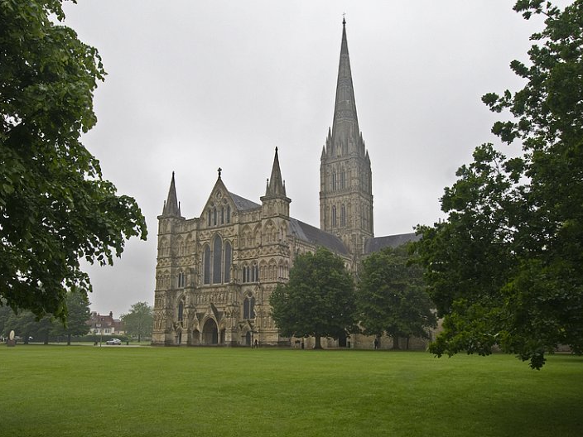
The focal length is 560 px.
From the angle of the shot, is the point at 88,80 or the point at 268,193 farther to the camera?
the point at 268,193

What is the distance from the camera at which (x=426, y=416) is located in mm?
13908

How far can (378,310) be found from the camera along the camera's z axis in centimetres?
5717

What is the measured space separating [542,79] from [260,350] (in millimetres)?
46730

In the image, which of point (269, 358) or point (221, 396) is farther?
point (269, 358)

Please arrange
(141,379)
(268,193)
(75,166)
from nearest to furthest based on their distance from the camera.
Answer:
(75,166), (141,379), (268,193)

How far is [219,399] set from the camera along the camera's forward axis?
1628 centimetres

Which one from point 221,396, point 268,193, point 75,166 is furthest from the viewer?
point 268,193

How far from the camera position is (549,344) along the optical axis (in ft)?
38.9

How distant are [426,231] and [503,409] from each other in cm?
532

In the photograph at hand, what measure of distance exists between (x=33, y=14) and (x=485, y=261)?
1183 cm

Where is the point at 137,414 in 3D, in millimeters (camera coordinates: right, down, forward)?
(-3820, 4870, 13714)

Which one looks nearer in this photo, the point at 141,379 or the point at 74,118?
the point at 74,118

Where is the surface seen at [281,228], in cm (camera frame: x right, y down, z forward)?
(-143, 142, 7593)

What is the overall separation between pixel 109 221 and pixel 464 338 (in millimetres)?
8499

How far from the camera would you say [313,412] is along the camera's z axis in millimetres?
14270

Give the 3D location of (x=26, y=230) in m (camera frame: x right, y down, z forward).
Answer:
(-4.25, 0.19, 8.81)

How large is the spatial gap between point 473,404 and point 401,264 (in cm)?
4371

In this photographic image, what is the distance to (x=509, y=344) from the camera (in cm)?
1240

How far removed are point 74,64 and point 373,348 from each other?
2681 inches

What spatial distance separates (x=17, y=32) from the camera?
8.78 metres

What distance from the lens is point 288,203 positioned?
7795cm

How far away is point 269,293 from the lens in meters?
73.9
